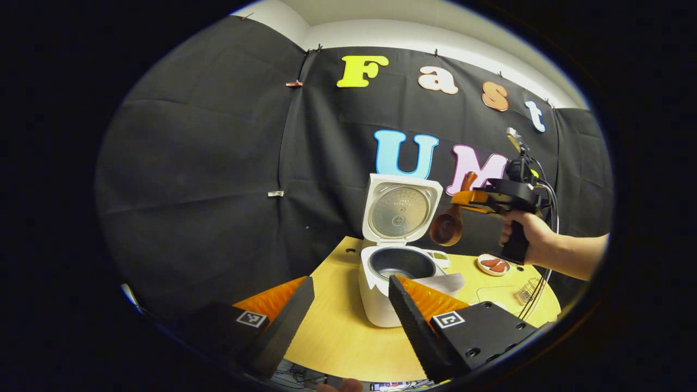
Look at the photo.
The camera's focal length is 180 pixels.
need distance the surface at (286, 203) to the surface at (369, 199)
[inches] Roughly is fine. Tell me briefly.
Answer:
About 24in, straight-line.
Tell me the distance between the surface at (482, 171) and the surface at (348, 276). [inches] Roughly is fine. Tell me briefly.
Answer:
Roughly 34in.
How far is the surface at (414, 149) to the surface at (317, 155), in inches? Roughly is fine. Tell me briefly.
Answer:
Roughly 20in in a straight line.
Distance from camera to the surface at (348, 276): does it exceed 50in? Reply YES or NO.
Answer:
NO.
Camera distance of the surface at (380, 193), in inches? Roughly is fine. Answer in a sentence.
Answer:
The surface at (380, 193) sits about 20in away.
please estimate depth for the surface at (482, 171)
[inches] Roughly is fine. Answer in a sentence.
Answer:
I'd say 28in.
